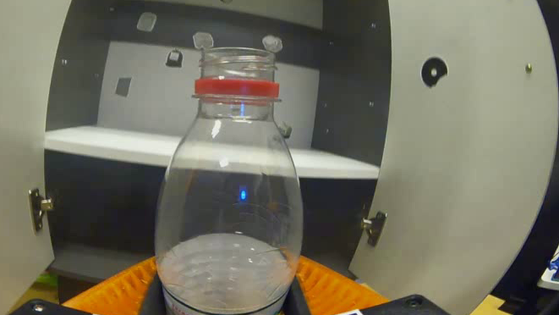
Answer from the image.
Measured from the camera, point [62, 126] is 0.301 m away.
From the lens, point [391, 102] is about 0.375 m away.
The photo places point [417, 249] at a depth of 0.297 m.
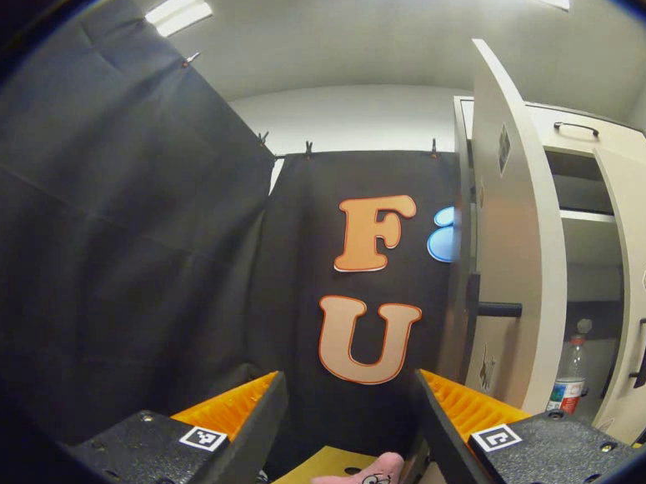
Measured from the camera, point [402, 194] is 0.861 m away.
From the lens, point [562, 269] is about 0.091 m away.
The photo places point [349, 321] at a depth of 0.773 m.
